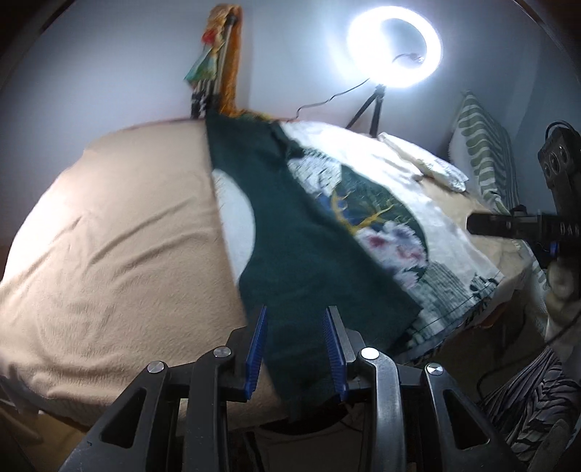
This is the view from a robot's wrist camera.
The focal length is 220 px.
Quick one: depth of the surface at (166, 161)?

about 0.259 m

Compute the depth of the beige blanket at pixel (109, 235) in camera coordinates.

about 0.156 m

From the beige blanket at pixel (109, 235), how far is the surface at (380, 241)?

about 0.275 m

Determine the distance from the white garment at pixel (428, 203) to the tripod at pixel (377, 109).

about 0.388 m

